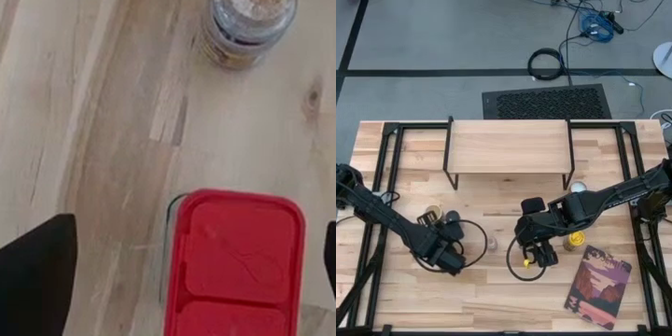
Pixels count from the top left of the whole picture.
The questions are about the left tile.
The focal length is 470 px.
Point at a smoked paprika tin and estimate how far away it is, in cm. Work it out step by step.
Location: (233, 281)
Endpoints: (168, 277), (299, 289)
Size in pixels = √((299 − 168)² + (289 − 277)²) = 132 px
True size ≈ 4.9 cm
Depth = focal length × true size ÷ size in pixels = 470 × 4.9 ÷ 132 = 17.4 cm
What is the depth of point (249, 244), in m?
0.170
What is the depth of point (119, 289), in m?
0.247
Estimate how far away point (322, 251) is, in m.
0.252
